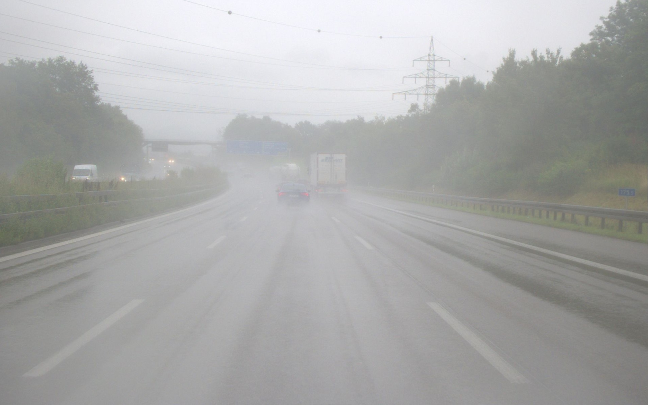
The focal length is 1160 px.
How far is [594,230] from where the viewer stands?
35.8m

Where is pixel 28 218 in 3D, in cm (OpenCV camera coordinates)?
(-697, 47, 2753)

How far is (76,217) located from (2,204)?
6553mm

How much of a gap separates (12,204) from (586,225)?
1863 cm

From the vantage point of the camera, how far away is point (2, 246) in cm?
2491

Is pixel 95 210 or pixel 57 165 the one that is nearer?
pixel 95 210

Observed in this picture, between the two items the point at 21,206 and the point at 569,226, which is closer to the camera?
the point at 21,206

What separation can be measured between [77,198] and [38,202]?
5.59 meters

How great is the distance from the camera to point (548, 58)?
76.3 metres

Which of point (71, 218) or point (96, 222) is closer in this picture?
point (71, 218)

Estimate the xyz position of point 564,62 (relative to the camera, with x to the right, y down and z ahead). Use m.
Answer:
(16.01, -8.92, 76.49)

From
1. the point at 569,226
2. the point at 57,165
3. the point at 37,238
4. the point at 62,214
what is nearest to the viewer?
the point at 37,238

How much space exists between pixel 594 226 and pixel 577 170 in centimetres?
2453

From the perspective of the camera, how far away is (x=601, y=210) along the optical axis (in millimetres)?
37143

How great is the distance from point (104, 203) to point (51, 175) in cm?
356

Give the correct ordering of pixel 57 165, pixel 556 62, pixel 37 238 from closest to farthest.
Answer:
pixel 37 238
pixel 57 165
pixel 556 62

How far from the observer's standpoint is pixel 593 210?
37323 mm

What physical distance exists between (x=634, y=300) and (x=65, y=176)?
20.1m

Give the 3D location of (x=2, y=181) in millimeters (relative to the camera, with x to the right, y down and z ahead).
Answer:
(-8922, -468, 32261)

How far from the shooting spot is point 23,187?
33090mm

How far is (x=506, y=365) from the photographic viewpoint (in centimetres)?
996

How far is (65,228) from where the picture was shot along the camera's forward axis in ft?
104

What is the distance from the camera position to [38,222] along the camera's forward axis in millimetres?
29018
